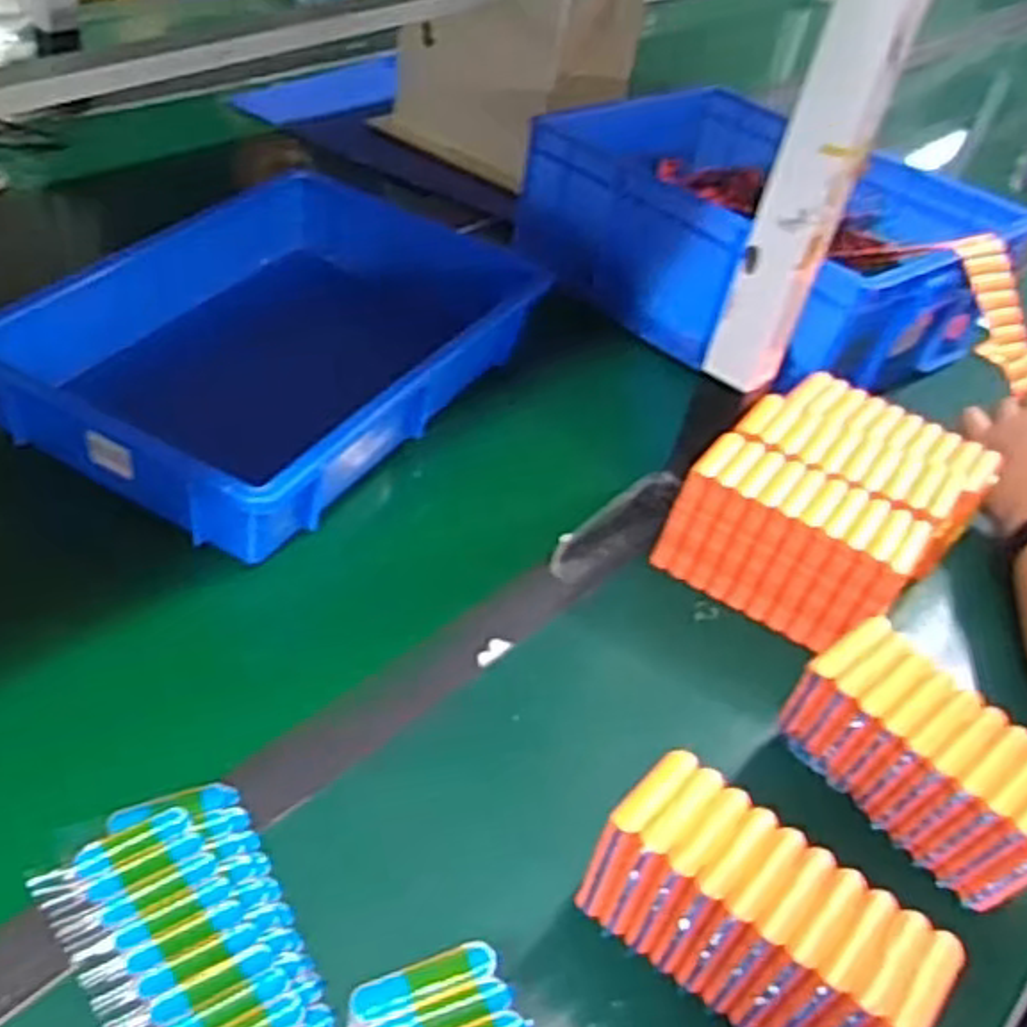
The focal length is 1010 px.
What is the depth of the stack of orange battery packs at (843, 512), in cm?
76.8
